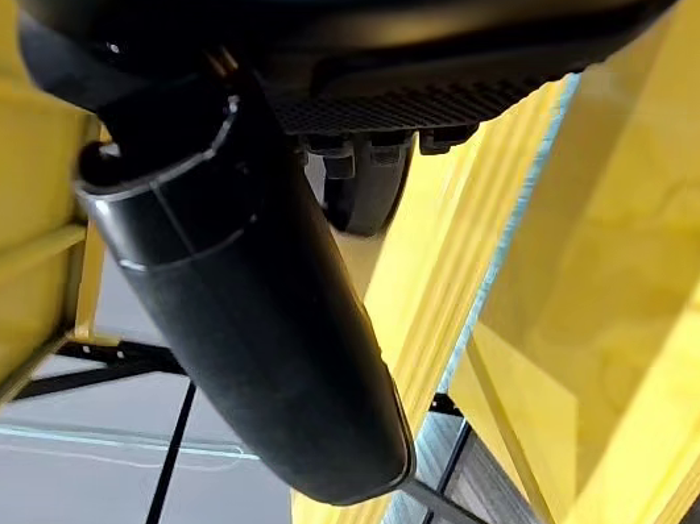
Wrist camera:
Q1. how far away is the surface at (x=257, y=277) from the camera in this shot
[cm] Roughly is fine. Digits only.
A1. 7

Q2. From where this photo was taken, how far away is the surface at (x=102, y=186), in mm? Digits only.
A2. 62

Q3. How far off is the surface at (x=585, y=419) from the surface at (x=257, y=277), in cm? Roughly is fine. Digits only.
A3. 64

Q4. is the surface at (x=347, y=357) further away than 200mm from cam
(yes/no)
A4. No.

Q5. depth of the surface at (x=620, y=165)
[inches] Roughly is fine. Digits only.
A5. 24

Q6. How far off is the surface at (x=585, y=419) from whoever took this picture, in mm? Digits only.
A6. 561

